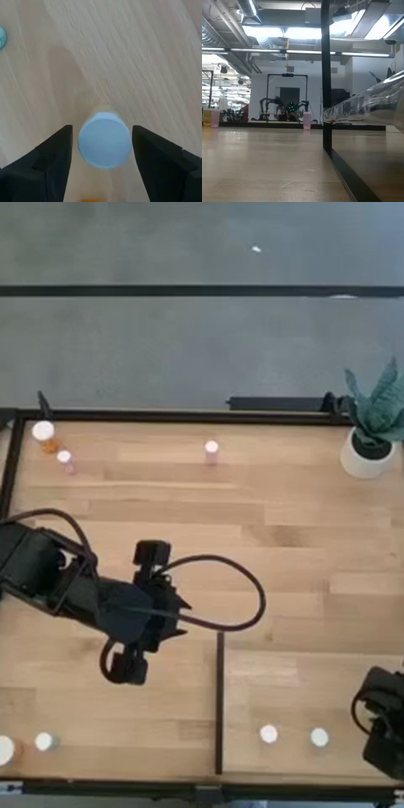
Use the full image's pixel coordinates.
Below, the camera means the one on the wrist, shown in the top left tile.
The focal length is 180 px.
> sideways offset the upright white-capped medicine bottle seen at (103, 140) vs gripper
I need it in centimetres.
0.3 centimeters to the left
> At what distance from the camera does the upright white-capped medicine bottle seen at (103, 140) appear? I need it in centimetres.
approx. 8.7 centimeters
